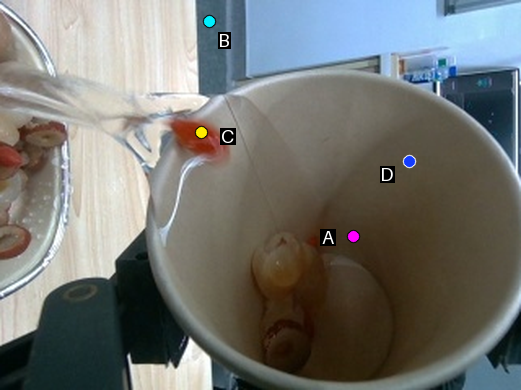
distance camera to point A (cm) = 13.6
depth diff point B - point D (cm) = 138.3
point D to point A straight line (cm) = 4.9
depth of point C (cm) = 8.6
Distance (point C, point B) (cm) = 157.0
